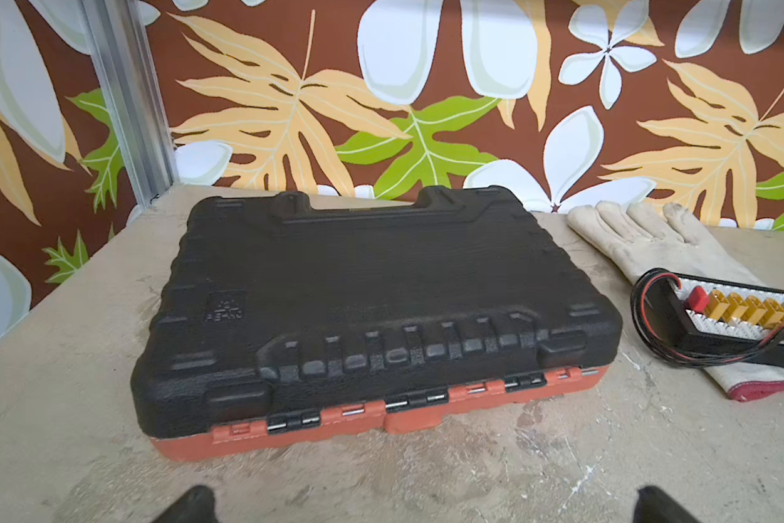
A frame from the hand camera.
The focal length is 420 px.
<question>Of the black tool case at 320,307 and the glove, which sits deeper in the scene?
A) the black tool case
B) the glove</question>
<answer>B)</answer>
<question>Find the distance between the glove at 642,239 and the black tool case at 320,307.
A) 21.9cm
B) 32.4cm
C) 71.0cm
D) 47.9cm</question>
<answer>B)</answer>
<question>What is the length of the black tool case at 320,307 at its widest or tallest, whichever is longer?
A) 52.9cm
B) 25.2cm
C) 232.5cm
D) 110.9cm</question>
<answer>B)</answer>
